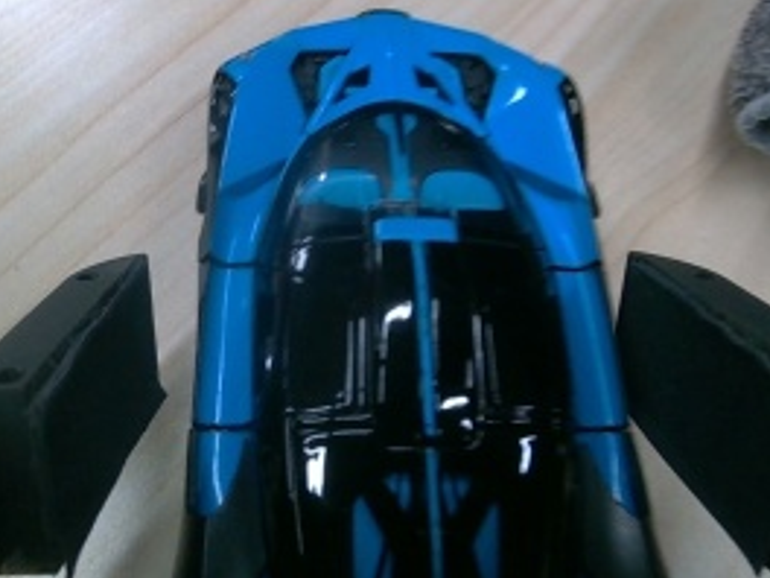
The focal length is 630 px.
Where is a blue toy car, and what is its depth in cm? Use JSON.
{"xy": [412, 465], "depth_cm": 6.6}
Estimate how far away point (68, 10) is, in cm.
15.3
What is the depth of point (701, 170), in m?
0.14
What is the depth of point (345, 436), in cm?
6.7
